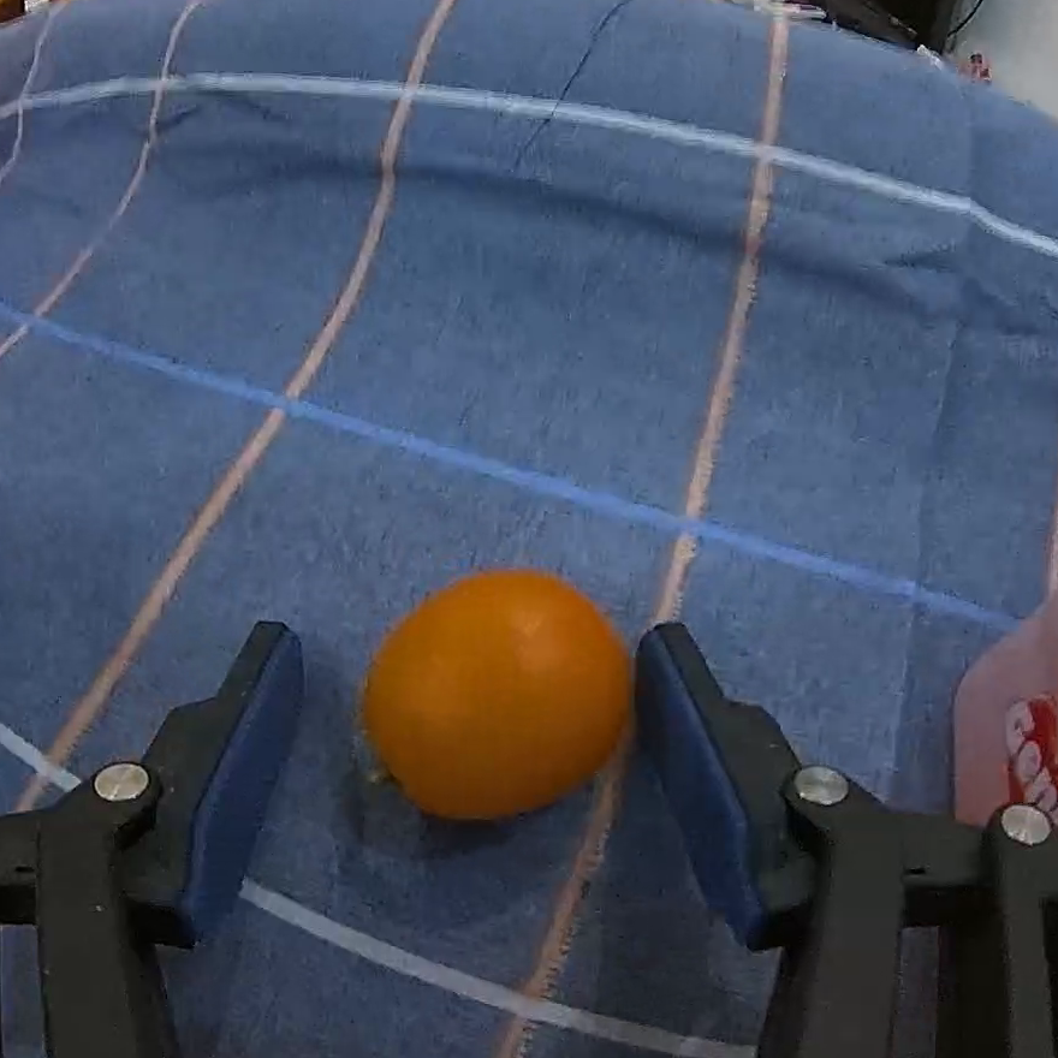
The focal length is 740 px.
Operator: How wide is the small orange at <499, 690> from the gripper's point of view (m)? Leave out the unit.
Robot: 0.038
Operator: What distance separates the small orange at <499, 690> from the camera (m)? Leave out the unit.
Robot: 0.094
